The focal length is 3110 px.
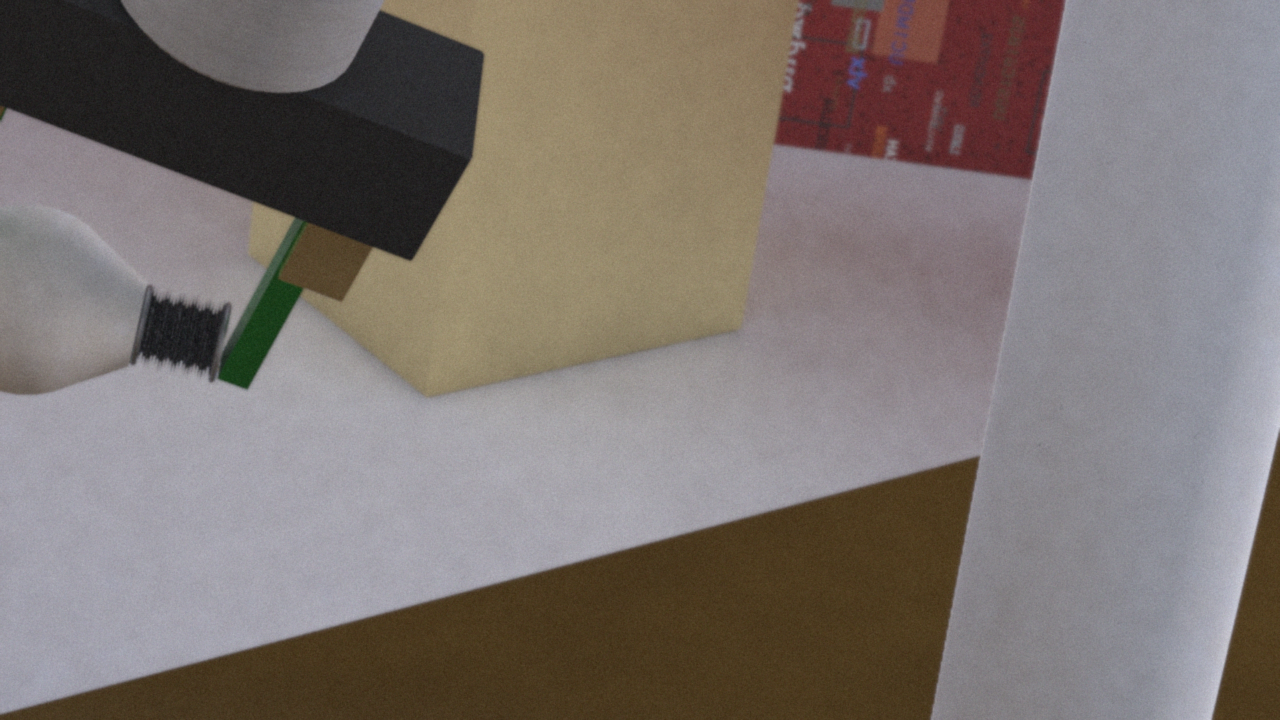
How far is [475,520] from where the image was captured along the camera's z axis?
263.7cm

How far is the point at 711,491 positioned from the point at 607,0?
44.1 cm

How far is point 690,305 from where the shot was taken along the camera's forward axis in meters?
2.973

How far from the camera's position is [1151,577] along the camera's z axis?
73.0 cm

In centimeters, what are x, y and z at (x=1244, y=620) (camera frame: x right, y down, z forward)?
(25.7, 11.1, 132.6)

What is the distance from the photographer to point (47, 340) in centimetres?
90.2

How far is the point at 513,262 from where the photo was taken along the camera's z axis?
110.45 inches

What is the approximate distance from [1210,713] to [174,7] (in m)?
0.321

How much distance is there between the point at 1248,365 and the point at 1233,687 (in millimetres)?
589

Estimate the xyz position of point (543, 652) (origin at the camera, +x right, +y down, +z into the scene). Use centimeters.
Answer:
(-3.8, 11.5, 122.4)

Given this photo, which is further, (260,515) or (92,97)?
(260,515)

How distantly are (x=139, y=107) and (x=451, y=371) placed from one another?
197.7cm

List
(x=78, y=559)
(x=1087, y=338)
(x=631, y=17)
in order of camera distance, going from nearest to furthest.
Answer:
(x=1087, y=338) < (x=78, y=559) < (x=631, y=17)

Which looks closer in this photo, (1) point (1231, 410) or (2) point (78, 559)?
(1) point (1231, 410)

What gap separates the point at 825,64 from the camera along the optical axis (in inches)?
134.92

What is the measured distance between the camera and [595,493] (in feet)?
8.884

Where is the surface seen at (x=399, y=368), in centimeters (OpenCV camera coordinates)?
(-22.0, 0.8, 284.1)

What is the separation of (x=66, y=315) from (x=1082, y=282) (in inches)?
13.04

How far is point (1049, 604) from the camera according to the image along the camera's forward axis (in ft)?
2.420

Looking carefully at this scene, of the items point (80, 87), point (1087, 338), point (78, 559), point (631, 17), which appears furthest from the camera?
point (631, 17)

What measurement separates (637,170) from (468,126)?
1992mm

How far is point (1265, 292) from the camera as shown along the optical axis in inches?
27.66
